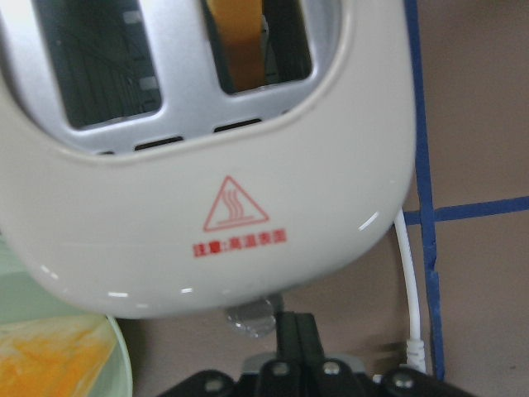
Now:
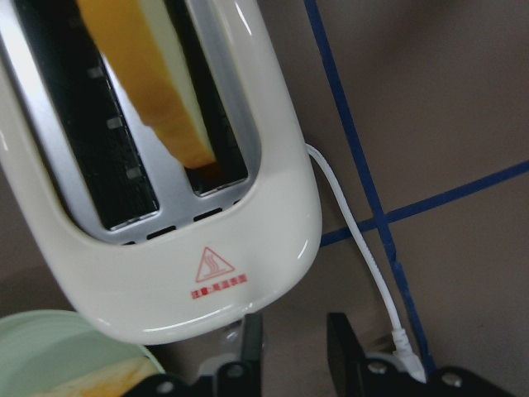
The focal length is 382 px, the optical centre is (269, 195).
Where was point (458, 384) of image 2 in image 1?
on the gripper
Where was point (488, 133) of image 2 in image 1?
out of view
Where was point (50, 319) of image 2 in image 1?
out of view
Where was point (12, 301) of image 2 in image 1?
out of view
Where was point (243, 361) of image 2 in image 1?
on the gripper
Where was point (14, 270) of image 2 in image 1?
out of view
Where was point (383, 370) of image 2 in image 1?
on the gripper
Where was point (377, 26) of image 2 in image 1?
out of view
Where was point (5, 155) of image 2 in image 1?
out of view
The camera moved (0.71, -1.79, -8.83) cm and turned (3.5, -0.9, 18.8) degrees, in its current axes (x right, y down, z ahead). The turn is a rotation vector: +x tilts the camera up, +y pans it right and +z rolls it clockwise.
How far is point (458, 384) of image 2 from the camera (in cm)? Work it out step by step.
Match in image 1: it moves with the camera, so can't triangulate
Depth by eye: about 10.2 cm
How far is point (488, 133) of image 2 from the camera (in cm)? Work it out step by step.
Match in image 1: out of view, so can't triangulate
Depth by eye: about 35.6 cm
